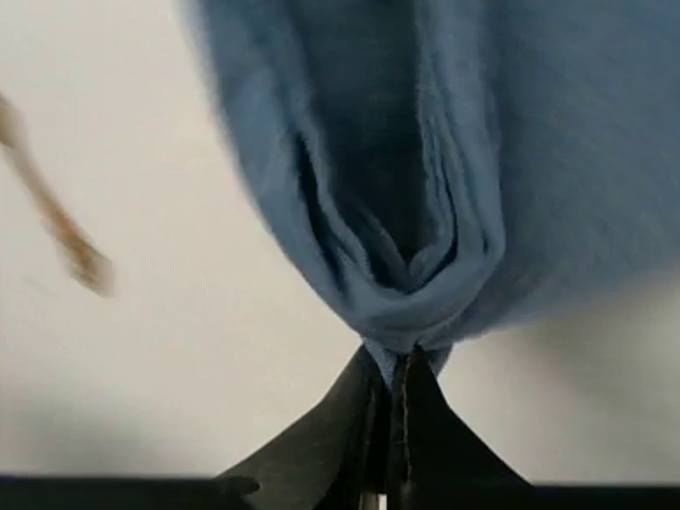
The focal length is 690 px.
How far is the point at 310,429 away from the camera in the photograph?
0.314 ft

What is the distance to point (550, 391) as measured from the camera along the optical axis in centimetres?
31.7

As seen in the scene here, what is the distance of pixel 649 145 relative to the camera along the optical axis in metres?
0.281

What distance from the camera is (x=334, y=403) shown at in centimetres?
10.5

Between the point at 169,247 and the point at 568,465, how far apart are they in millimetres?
266

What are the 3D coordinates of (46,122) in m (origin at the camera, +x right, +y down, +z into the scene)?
(-0.196, -0.089, 0.493)

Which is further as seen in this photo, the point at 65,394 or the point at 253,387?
the point at 65,394

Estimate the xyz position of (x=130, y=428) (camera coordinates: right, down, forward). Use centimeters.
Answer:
(-13.1, 11.0, 44.8)

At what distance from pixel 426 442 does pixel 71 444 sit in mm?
439

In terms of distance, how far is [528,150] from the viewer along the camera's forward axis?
292 millimetres

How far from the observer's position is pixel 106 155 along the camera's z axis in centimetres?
46.5

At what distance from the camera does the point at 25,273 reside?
499 mm

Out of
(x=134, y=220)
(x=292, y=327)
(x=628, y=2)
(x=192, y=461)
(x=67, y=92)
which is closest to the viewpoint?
(x=628, y=2)

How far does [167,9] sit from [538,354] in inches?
12.07

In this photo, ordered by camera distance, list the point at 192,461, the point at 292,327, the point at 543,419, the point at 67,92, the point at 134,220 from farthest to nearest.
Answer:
the point at 67,92, the point at 134,220, the point at 192,461, the point at 292,327, the point at 543,419

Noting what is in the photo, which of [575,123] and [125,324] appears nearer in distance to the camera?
[575,123]

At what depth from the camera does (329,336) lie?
1.242 feet

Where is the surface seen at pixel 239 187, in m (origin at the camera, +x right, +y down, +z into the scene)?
(-0.057, -0.039, 0.411)

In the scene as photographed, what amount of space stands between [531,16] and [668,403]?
18.2cm

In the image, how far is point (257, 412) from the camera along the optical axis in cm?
40.0

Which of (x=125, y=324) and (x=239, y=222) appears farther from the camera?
(x=125, y=324)

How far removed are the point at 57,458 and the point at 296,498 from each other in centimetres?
46.3

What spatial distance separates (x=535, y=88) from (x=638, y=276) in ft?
0.316
